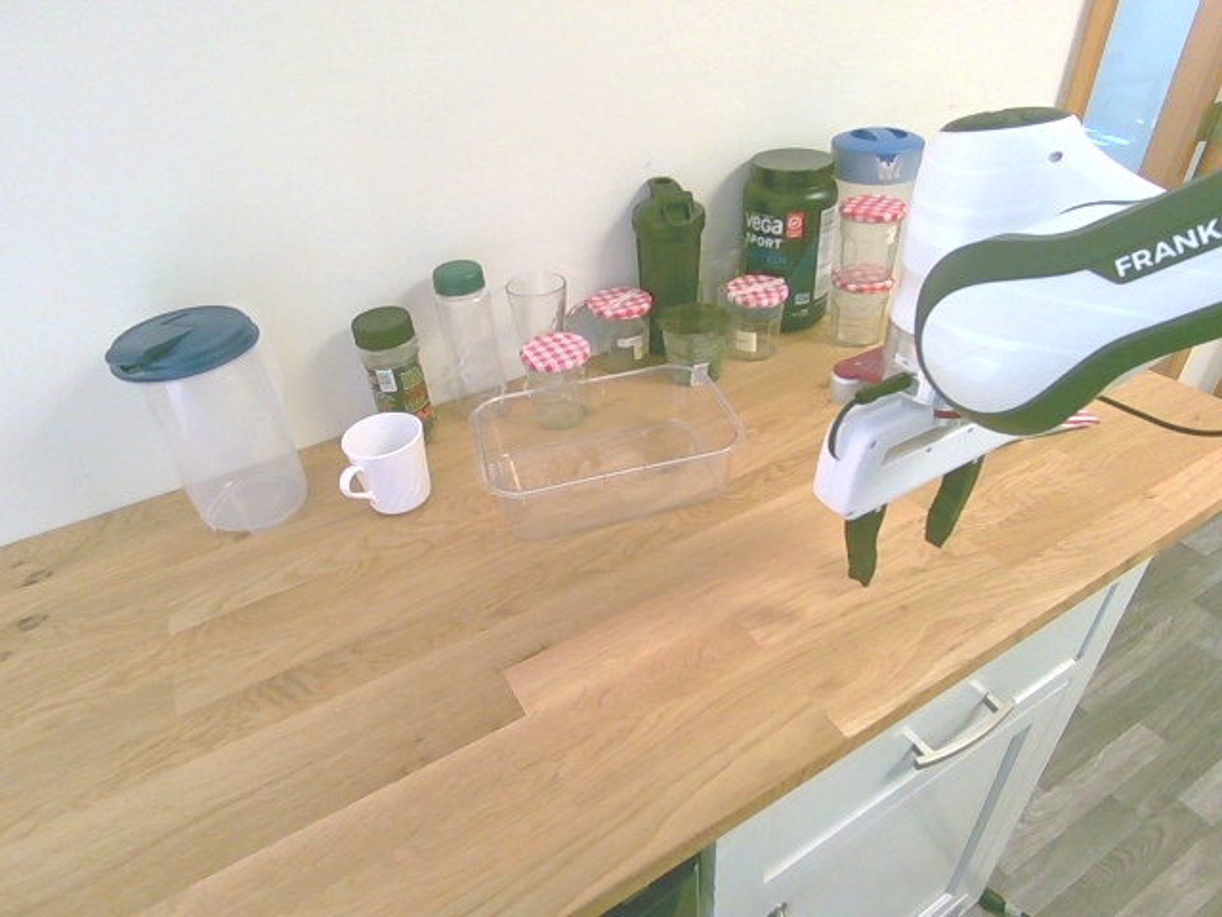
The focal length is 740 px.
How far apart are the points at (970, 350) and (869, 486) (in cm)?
17.5
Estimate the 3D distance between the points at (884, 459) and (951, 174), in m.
0.186
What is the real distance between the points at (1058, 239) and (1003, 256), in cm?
2.3
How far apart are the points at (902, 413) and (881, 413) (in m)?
0.014
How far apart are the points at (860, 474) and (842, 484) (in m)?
0.013
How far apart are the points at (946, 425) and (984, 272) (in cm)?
20.5
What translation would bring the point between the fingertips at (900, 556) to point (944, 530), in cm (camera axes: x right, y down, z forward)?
3.8, -2.2, 0.1
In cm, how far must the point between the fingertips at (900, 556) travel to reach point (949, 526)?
4.8
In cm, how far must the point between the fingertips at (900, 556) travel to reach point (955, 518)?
5.5
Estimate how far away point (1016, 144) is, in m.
0.403
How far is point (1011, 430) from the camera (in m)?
0.376
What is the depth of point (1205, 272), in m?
0.285
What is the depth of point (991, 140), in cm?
40.7
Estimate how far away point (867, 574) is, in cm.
59.4
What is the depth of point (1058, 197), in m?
0.406
